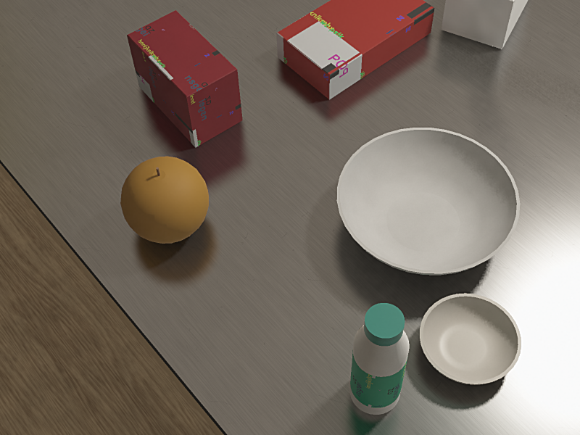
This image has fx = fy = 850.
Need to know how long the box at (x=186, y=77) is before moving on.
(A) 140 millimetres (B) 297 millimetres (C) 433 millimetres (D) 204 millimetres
(A)
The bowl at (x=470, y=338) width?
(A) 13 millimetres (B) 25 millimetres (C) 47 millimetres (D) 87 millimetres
(D)
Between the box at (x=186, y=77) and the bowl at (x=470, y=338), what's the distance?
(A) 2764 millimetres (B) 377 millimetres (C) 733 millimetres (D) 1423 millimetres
(B)
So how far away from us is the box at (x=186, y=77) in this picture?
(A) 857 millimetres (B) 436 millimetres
(A)
